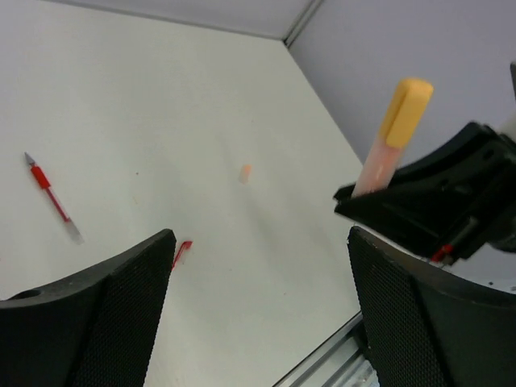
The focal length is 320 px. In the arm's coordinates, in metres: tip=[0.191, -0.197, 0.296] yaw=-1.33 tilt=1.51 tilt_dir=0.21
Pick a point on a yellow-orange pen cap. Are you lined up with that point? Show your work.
Yellow-orange pen cap: at (413, 94)
Where the gripper would land if lowered vertically: (131, 341)
Gap right in the image: about 0.080 m
Gap up in the image: about 0.096 m
Image right, in the arm's axes = (cos(yaw), sin(yaw)) = (cos(-1.33), sin(-1.33)) = (0.238, -0.971)
Image up, in the arm's axes = (-sin(yaw), cos(yaw)) = (0.971, 0.238)
Move = gap right * image right + gap up * image up = 0.080 * (0.238, -0.971) + 0.096 * (0.971, 0.238) = (0.112, -0.055) m
Target = tip + move = (0.191, -0.197) + (0.112, -0.055) = (0.303, -0.252) m
Distance to move = sqrt(0.112^2 + (-0.055)^2) = 0.125 m
Lined up (within 0.02 m)? 0.125 >= 0.02, so no
